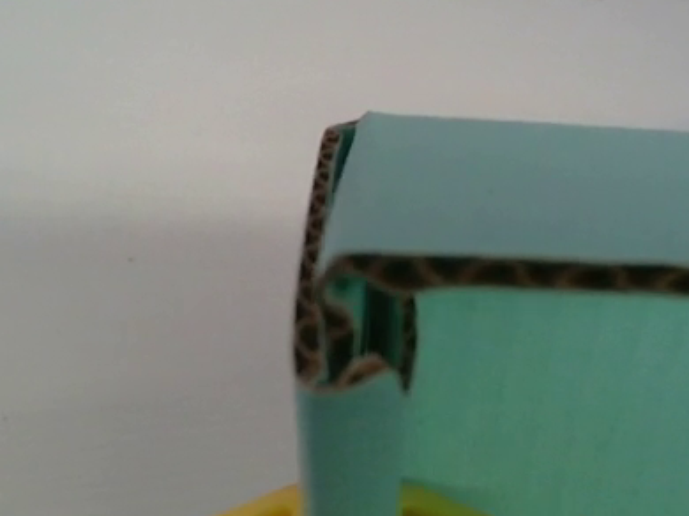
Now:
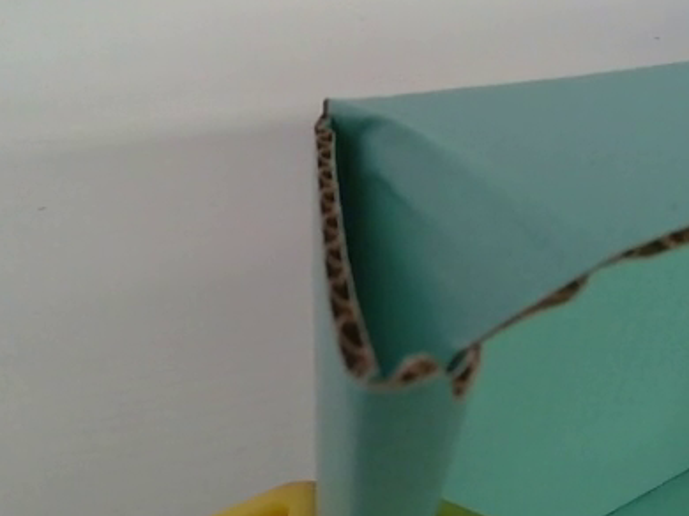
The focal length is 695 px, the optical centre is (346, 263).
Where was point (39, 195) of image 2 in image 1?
[132, 251]
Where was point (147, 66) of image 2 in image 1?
[228, 139]
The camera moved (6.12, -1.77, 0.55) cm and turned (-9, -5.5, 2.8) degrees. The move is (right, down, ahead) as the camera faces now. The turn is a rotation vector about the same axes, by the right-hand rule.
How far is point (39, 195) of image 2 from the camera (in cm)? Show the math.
In image 1: (132, 251)
Lens distortion: small
Corrected for the turn = (132, 251) rotated by (9, 5.5, -2.8) degrees = (198, 151)
Disparity in x = 198 - 39 = 159 px
Pixels from centre = 198 - 346 = -148 px
Depth = (focal length * move right - pixels from centre * move ahead) / disparity = (695 * 6.12 - (-148) * 0.55) / 159 = (4253.4 - (-81.4)) / 159 = 4334.8 / 159 = 27.3 cm
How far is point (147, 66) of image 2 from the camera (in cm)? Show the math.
In image 1: (228, 139)
Lens distortion: small
Corrected for the turn = (228, 139) rotated by (9, 5.5, -2.8) degrees = (284, 29)
Disparity in x = 284 - 147 = 137 px
Pixels from centre = 284 - 346 = -62 px
Depth = (focal length * move right - pixels from centre * move ahead) / disparity = (695 * 6.12 - (-62) * 0.55) / 137 = (4253.4 - (-34.1)) / 137 = 4287.5 / 137 = 31.3 cm
